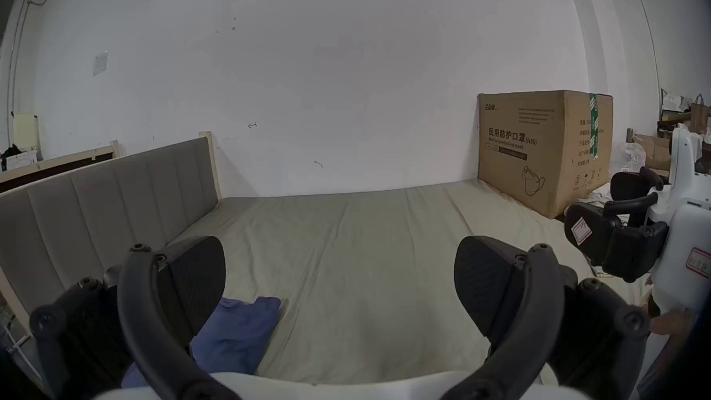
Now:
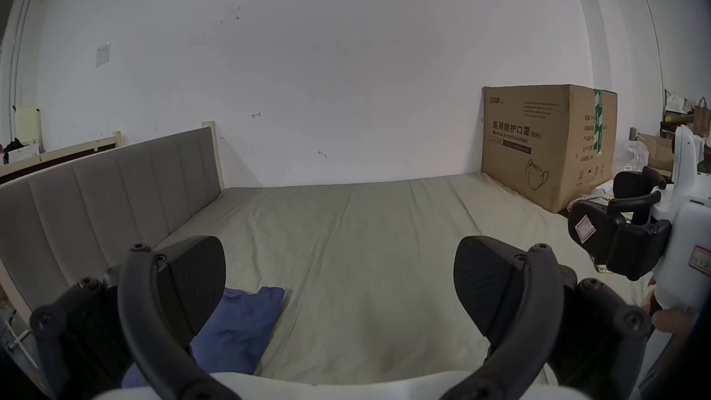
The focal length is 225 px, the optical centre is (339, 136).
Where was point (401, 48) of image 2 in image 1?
[396, 57]
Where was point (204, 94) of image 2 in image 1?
[200, 104]
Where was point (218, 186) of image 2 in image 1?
[215, 196]
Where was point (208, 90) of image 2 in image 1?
[204, 100]
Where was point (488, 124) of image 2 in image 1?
[483, 131]
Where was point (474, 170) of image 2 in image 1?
[471, 177]
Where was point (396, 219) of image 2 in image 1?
[392, 228]
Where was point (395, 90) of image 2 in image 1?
[390, 99]
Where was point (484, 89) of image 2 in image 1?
[479, 97]
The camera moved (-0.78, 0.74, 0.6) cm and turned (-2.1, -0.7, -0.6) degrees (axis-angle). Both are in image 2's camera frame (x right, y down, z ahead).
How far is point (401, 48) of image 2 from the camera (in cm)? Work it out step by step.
Match in image 1: (396, 57)
Lens distortion: too large to triangulate
Estimated depth ≈ 106.5 cm
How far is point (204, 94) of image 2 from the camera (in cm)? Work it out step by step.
Match in image 1: (200, 104)
Lens distortion: too large to triangulate
Estimated depth ≈ 108.5 cm
